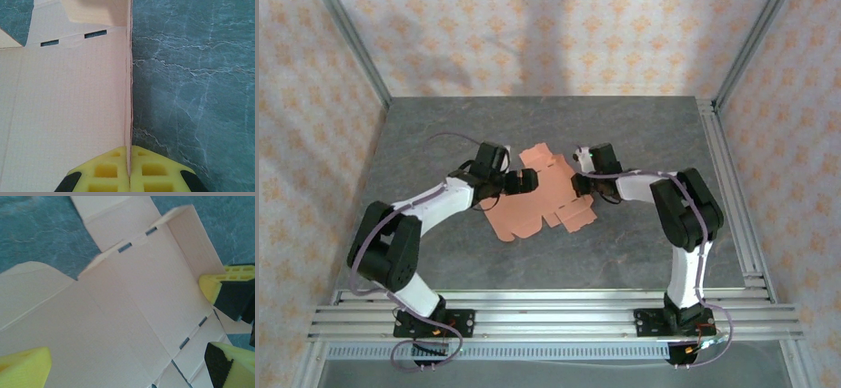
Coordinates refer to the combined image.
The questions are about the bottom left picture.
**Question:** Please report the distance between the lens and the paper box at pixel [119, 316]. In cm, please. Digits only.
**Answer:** 17.4

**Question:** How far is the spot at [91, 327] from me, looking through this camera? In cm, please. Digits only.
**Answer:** 16.0

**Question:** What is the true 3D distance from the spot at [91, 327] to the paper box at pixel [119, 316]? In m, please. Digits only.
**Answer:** 0.033

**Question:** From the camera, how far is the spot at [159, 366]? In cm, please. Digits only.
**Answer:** 18.9

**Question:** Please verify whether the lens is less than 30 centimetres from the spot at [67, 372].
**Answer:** Yep.

